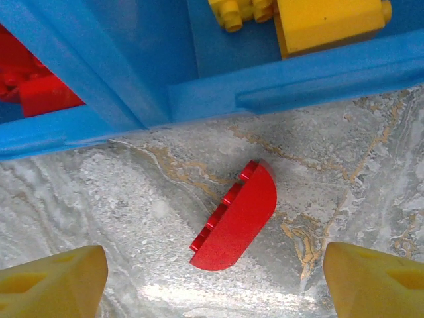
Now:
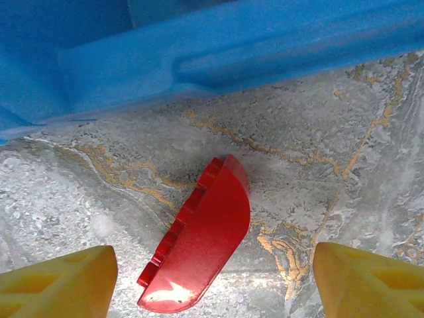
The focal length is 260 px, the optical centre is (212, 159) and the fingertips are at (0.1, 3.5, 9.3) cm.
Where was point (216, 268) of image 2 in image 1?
[247, 244]
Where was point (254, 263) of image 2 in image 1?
[277, 246]
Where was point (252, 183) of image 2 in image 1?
[278, 182]
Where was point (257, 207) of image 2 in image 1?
[281, 201]
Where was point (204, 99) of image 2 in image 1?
[245, 117]
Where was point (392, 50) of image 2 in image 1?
[388, 87]
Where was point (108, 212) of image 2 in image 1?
[165, 199]
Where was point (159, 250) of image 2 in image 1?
[209, 224]
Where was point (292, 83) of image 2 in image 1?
[312, 108]
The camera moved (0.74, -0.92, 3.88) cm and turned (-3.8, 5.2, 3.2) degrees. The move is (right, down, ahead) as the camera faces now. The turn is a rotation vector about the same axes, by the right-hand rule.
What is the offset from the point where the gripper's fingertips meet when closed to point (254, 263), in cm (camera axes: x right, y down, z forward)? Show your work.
In image 1: (277, 246)
Lens distortion: small
Without the rotation = (277, 246) rotated by (3.8, -5.2, -3.2) degrees = (256, 223)
Parallax in y = 223 - 263 = -40 px
Pixels from centre = 223 - 159 = 64 px
Depth = (focal length * move down - pixels from centre * move ahead) / parallax = (260 * (-0.92) - 64 * 3.88) / (-40) = (-239.2 - 248.32) / (-40) = -487.52 / (-40) = 12.2 cm
Right of the camera = (x - centre x) * depth / focal length = (254 - 212) * 12.2 / 260 = 2.0 cm
Down from the camera = (y - centre y) * depth / focal length = (263 - 159) * 12.2 / 260 = 4.9 cm
Offset = (right, down, depth) - fingertips = (2.0, 4.9, 12.2) - (0.1, 3.5, 9.3) = (1.9, 1.4, 2.9) cm
If I closed now, would that point be between the fingertips? no
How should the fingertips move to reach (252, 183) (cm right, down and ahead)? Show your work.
In image 1: (278, 182)
Lens distortion: small
Without the rotation = (278, 182) rotated by (3.8, -5.2, -3.2) degrees = (254, 161)
Parallax in y = 161 - 183 = -22 px
Pixels from centre = 161 - 159 = 2 px
Depth = (focal length * move down - pixels from centre * move ahead) / parallax = (260 * (-0.92) - 2 * 3.88) / (-22) = (-239.2 - 7.76) / (-22) = -246.96 / (-22) = 11.2 cm
Right of the camera = (x - centre x) * depth / focal length = (252 - 212) * 11.2 / 260 = 1.7 cm
Down from the camera = (y - centre y) * depth / focal length = (183 - 159) * 11.2 / 260 = 1.0 cm
Offset = (right, down, depth) - fingertips = (1.7, 1.0, 11.2) - (0.1, 3.5, 9.3) = (1.6, -2.5, 1.9) cm
If I closed now, would that point be between the fingertips? no
